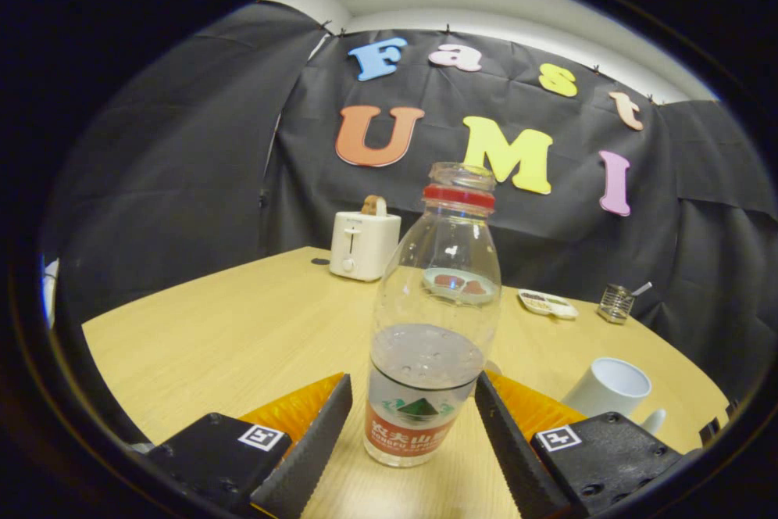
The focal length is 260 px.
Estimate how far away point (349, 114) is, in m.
0.69
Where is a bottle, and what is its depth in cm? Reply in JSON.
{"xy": [436, 312], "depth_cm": 10.1}
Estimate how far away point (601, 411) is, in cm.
13.3
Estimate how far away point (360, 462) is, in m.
0.15
